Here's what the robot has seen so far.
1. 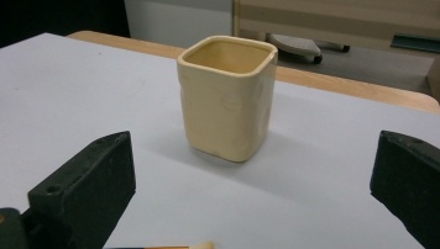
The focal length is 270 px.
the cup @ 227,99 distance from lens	23 cm
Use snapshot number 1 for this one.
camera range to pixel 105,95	41 cm
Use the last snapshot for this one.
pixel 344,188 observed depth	26 cm
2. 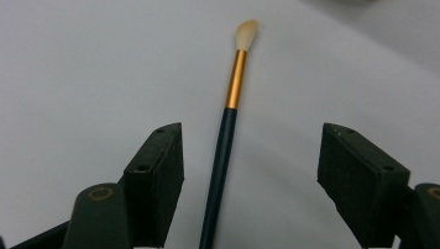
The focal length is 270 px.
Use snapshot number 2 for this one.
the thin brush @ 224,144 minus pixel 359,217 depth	7 cm
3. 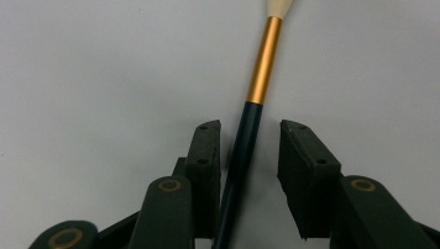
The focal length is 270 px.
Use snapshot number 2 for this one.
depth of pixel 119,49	16 cm
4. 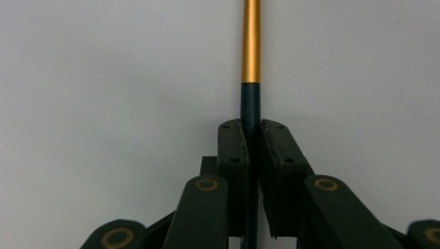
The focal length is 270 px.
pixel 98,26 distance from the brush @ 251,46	7 cm
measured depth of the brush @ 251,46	9 cm
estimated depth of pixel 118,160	11 cm
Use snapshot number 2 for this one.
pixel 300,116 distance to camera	15 cm
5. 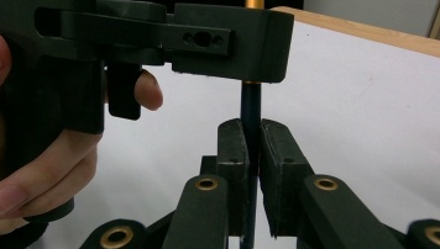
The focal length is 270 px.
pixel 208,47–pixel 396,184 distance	21 cm
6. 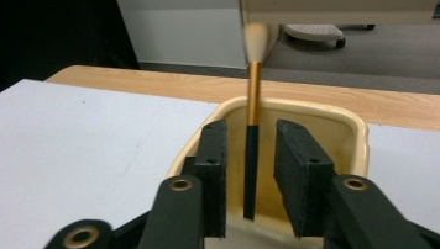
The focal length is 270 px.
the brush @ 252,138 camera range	13 cm
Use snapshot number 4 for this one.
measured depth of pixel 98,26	11 cm
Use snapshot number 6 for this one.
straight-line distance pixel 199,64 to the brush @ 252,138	152 cm
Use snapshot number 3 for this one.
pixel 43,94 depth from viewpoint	11 cm
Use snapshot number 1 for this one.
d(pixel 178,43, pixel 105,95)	137 cm
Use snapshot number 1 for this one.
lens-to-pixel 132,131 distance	34 cm
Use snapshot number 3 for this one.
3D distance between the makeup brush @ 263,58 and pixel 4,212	12 cm
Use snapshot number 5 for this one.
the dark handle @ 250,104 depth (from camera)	9 cm
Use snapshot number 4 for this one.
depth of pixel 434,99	10 cm
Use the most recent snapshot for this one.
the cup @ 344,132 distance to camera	13 cm
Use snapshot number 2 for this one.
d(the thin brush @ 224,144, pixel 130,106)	6 cm
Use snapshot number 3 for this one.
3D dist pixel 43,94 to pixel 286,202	11 cm
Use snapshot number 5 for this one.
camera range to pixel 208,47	9 cm
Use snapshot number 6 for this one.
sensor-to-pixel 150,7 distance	147 cm
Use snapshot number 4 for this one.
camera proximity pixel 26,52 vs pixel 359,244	pixel 359,244
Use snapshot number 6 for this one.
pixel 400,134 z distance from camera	25 cm
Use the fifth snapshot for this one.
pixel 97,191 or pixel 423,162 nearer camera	pixel 423,162
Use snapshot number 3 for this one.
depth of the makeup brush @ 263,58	10 cm
